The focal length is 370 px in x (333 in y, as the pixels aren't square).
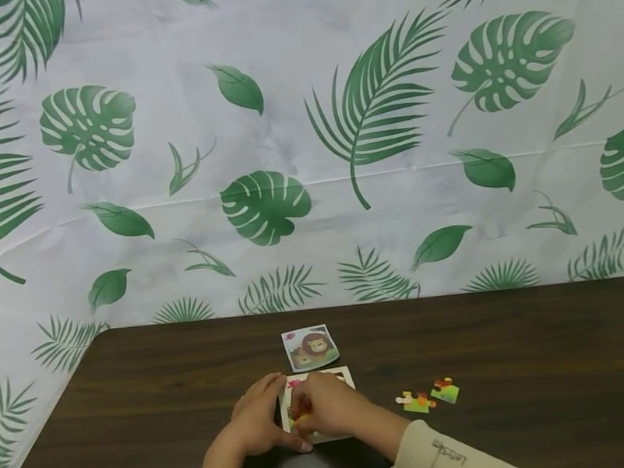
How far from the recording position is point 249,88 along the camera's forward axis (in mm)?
513

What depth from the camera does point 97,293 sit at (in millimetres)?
640

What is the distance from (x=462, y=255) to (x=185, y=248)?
1.606ft

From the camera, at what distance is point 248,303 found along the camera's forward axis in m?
0.70

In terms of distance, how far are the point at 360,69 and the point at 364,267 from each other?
1.181 ft

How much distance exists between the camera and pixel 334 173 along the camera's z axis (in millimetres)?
597

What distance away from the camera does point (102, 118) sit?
0.51 meters

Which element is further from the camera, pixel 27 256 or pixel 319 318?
pixel 319 318

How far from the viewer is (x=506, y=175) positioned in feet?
2.07

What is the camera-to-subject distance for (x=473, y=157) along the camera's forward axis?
612mm

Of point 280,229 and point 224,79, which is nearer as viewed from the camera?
point 224,79

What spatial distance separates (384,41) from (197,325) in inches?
23.77

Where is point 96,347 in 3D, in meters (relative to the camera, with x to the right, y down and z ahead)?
(-0.395, 0.233, 0.646)

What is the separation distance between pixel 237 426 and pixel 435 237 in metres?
0.46

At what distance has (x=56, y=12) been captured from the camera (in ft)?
1.43

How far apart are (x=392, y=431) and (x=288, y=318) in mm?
344

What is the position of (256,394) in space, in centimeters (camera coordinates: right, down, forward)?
(-7.6, 24.0, 50.0)

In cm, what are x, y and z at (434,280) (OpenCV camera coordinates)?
(22.1, 9.4, 71.1)

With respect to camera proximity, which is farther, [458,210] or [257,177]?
[458,210]

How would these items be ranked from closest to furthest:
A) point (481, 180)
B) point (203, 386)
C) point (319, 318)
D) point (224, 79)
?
point (224, 79) < point (203, 386) < point (481, 180) < point (319, 318)

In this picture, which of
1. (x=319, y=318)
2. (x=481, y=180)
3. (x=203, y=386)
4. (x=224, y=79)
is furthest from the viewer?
(x=319, y=318)

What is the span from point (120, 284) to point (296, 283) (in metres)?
0.32

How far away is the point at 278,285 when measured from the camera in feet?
2.25
